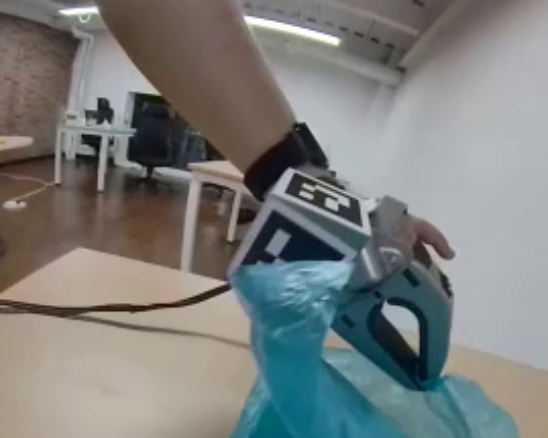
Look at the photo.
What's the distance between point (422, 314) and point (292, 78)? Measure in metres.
5.07 m
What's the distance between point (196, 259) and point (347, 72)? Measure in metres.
3.62 m
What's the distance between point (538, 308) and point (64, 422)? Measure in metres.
1.00 m
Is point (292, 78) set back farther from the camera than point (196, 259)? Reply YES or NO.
YES
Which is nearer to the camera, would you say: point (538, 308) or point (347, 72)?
Point (538, 308)
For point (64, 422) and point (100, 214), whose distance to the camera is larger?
Point (100, 214)
